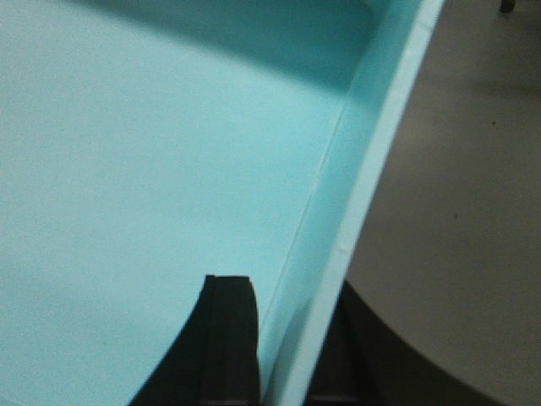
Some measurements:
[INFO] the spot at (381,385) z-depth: 67mm
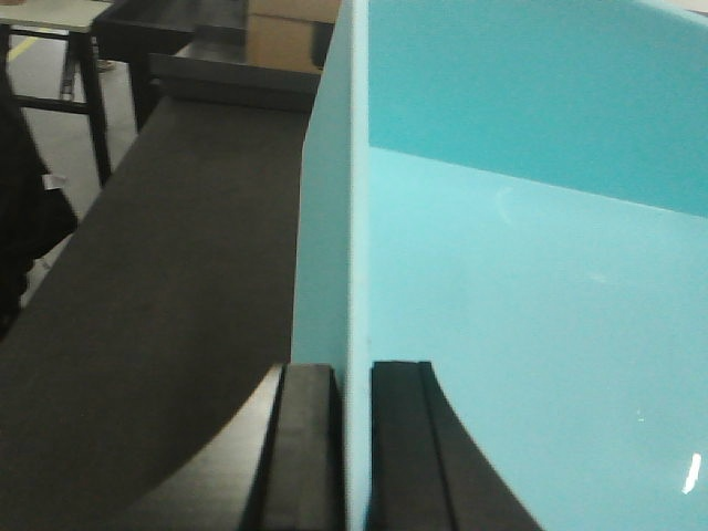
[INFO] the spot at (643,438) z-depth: 224mm
